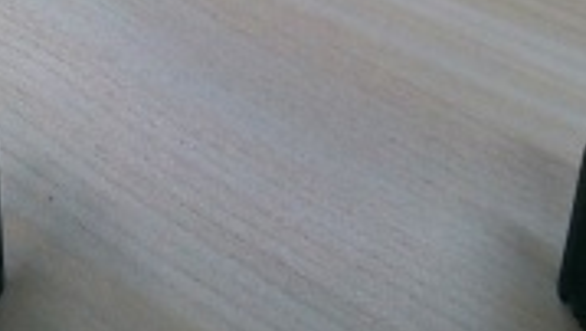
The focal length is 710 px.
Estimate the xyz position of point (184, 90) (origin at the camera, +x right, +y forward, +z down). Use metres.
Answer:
(-0.018, 0.118, -0.013)

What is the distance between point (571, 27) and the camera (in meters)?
0.131

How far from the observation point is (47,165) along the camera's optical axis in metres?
0.110

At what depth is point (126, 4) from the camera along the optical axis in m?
0.124

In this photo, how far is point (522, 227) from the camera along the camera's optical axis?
0.114 meters

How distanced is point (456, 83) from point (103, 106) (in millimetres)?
60

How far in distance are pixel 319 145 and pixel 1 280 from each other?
0.174ft

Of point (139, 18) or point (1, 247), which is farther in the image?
point (139, 18)

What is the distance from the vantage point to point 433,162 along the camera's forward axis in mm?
117

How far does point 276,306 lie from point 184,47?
0.154 feet

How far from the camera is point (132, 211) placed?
0.109 m

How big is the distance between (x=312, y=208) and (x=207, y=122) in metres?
0.022

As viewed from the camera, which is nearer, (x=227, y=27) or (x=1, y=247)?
(x=1, y=247)

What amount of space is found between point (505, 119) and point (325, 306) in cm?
4.4

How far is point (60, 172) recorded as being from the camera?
11.0 centimetres

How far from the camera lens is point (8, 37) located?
119mm

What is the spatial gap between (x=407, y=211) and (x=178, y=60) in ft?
0.149

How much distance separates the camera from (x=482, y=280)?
0.359 ft

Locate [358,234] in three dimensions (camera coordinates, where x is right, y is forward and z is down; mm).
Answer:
(10, 110, 10)

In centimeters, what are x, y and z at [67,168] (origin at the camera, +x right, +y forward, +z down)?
(-3.6, 11.0, 0.1)

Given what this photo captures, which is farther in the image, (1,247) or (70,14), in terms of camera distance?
(70,14)
